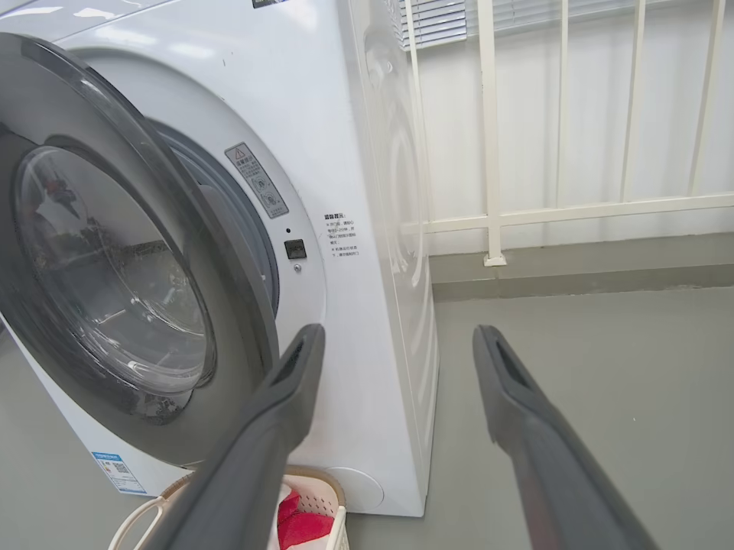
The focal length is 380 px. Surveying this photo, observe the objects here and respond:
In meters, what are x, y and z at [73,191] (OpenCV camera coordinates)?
(-0.369, -0.105, 0.488)

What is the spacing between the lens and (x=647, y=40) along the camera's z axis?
1.10m

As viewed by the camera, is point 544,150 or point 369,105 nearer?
point 369,105

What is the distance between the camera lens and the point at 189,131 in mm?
424

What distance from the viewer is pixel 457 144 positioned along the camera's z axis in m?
1.33

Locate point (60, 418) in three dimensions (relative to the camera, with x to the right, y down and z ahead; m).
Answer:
(-0.880, 0.410, 1.055)

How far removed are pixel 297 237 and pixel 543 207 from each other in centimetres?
116.5

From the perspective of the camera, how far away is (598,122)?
3.964 feet

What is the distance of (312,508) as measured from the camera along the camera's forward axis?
1.858ft

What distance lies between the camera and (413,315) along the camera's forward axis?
23.45 inches

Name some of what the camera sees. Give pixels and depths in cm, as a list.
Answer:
- white railing [585,205]: 124.7 cm
- red-and-white clothes [300,528]: 52.2 cm
- washing machine [372,290]: 42.7 cm
- cream basket [326,496]: 54.6 cm

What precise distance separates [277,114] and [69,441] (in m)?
1.07

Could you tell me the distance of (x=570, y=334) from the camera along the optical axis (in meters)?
1.00

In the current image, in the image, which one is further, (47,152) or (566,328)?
(566,328)

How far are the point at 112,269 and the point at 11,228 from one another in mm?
122

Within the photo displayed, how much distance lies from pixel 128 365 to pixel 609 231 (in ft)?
5.03

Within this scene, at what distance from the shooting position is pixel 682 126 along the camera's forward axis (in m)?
1.14

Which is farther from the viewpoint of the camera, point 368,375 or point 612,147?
point 612,147
